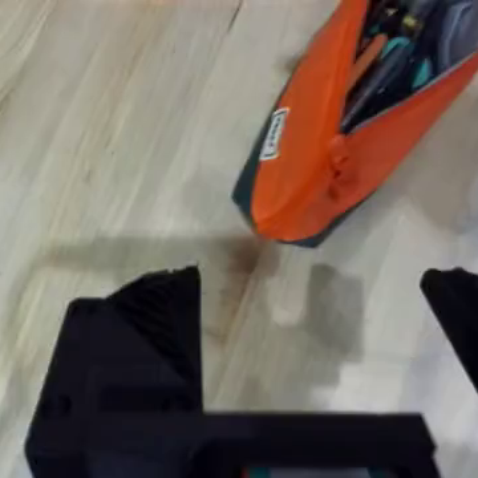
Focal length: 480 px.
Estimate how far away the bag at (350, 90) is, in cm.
31.7
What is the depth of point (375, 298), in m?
0.374
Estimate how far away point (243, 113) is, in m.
0.384
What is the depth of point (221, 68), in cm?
38.7
